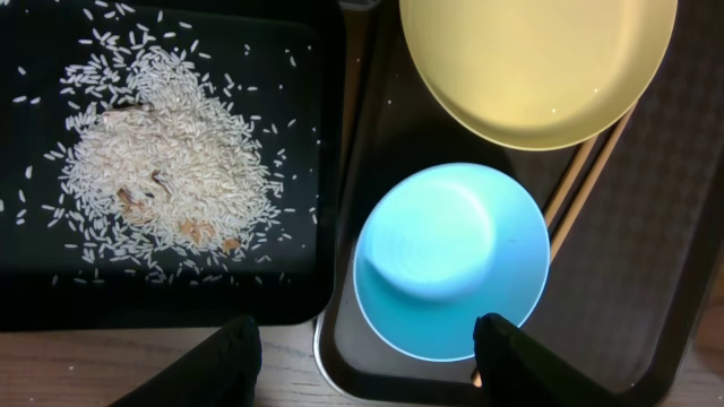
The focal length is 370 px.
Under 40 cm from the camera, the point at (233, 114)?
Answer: Yes
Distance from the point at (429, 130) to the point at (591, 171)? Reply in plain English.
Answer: approx 12.8 cm
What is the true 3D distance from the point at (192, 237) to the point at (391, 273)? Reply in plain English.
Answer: ~13.2 cm
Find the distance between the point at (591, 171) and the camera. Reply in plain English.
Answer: Its depth is about 26.7 cm.
